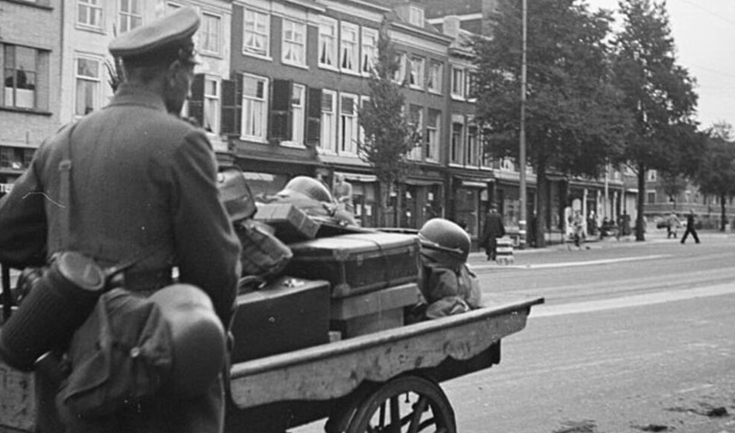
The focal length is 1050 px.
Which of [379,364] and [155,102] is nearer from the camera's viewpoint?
[155,102]

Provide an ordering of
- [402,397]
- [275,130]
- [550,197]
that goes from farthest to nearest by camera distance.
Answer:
[550,197] > [275,130] > [402,397]

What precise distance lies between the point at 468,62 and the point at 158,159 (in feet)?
171

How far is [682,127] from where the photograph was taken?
194 ft

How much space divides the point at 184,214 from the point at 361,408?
1.65 meters

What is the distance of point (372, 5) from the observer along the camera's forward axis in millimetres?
46392

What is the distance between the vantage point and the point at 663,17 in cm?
6068

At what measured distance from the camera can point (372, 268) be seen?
14.4 ft

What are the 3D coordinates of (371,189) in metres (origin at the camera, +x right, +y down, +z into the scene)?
(0.16, -1.16, 45.86)

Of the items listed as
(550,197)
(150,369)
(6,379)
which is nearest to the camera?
(150,369)

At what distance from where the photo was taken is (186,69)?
291 centimetres

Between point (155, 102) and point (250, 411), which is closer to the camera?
point (155, 102)

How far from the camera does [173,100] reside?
2.88 meters

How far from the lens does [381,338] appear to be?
4.04 meters

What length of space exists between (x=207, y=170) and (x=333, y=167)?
41122 millimetres

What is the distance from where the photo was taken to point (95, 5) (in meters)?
32.9

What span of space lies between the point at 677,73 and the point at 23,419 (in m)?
59.4

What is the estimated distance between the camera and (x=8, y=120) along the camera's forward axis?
100 feet

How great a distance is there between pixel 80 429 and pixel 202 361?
420 mm

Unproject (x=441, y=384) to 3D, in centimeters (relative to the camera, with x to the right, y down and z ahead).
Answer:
(64, 145, 915)

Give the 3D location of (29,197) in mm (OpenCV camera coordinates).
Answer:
(-951, -55, 2911)

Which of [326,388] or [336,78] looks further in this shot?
[336,78]

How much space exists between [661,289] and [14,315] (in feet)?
64.4
